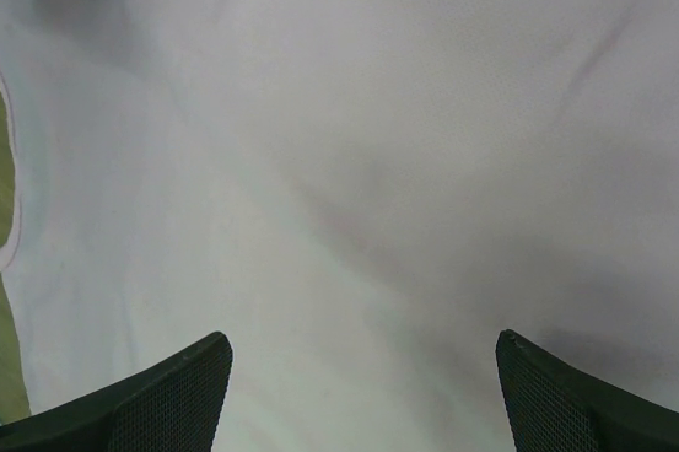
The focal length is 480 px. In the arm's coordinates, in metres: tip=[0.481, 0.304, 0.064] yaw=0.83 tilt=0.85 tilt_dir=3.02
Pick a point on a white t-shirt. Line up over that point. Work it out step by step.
White t-shirt: at (359, 176)
Where the gripper would land: (426, 307)
Error right in the picture ≈ -0.030 m
Error up in the picture ≈ 0.049 m
Picture right, in the arm's axes = (cos(yaw), sin(yaw)) = (cos(0.83), sin(0.83)) = (0.675, 0.738)
Picture up, in the arm's axes = (-sin(yaw), cos(yaw)) = (-0.738, 0.675)
Move = error right × picture right + error up × picture up = -0.030 × (0.675, 0.738) + 0.049 × (-0.738, 0.675) = (-0.056, 0.011) m
Target = tip + move = (0.481, 0.304) + (-0.056, 0.011) = (0.425, 0.315) m
Length of the move = √((-0.056)² + 0.011²) = 0.057 m
Lined up before the move (within 0.02 m)? 0.057 ≥ 0.02, so no
